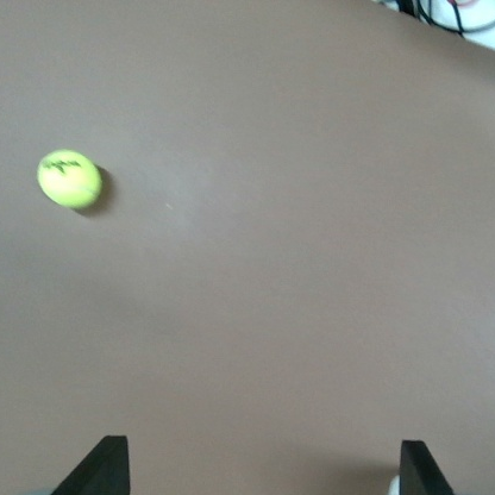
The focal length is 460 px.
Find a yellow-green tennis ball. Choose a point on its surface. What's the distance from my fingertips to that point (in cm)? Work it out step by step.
Where the fingertips would meet: pixel (265, 465), depth ≈ 16.4 cm
Yellow-green tennis ball: pixel (69, 177), depth ≈ 55.1 cm
Ahead = object depth - fingertip depth = 55.1 - 16.4 = 38.7 cm
Right of the fingertips ≈ -25.9 cm
Down from the fingertips ≈ -19.8 cm
Straight-line distance = sqrt(ahead^2 + right^2 + down^2) = sqrt(38.7^2 + (-25.9)^2 + (-19.8)^2) = 50.6 cm
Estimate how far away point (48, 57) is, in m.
0.615
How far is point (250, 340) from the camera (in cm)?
59.4
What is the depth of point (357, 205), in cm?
58.7
